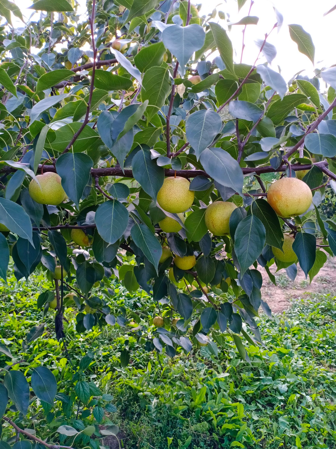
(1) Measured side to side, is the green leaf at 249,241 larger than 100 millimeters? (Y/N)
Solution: N
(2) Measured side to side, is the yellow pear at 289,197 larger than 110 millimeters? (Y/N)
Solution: N
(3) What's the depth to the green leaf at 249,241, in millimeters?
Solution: Maybe 685 millimeters.
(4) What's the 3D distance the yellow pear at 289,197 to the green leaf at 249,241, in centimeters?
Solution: Around 11.0 centimeters, point to point.
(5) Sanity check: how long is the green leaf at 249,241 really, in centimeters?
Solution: It comes to about 10.6 centimeters.
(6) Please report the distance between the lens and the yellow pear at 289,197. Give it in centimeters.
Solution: Estimated at 70.1 centimeters.
